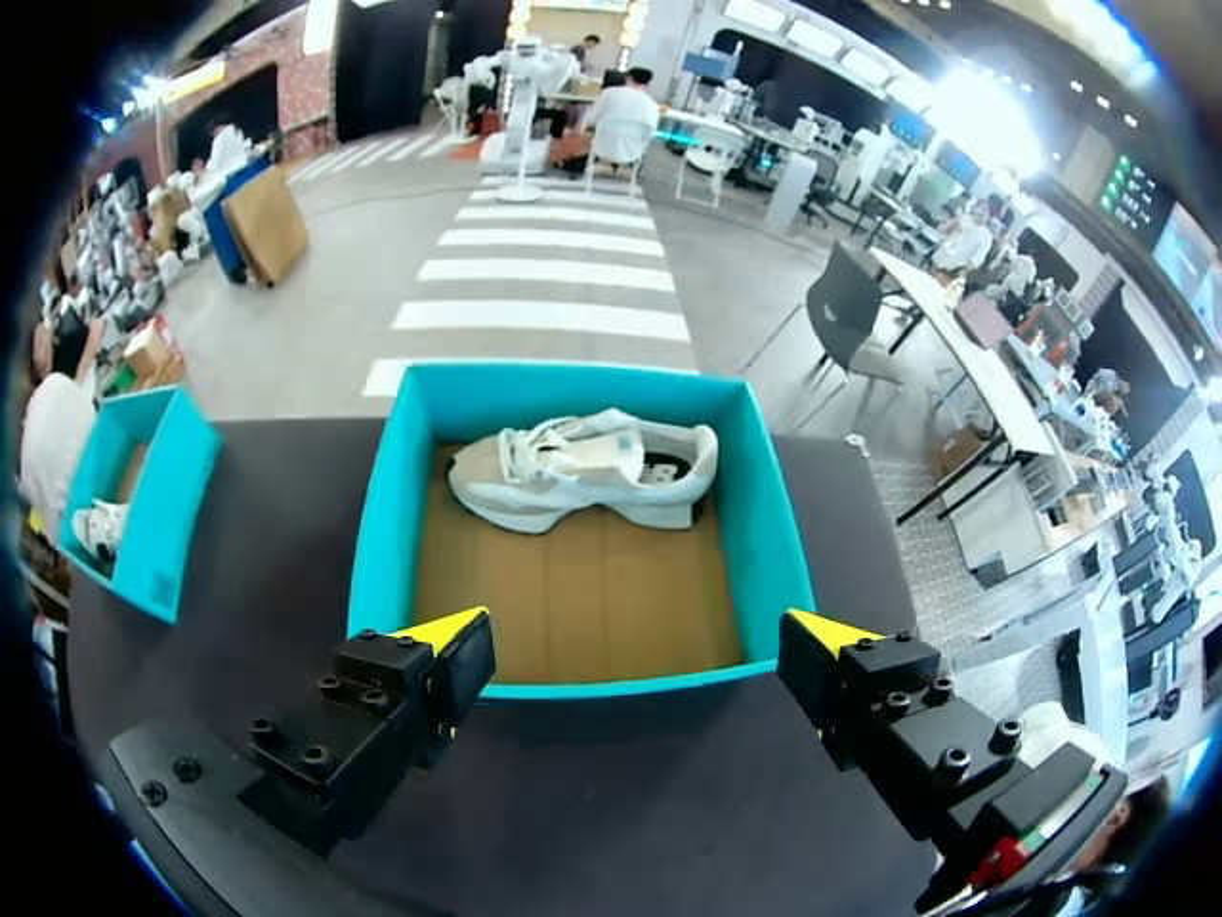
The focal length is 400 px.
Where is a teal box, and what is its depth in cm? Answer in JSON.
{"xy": [451, 402], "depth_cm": 40.5}
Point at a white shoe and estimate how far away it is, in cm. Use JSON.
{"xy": [613, 459], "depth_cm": 38.8}
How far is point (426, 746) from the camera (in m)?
0.07
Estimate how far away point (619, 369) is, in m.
0.40
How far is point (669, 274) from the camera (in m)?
2.25
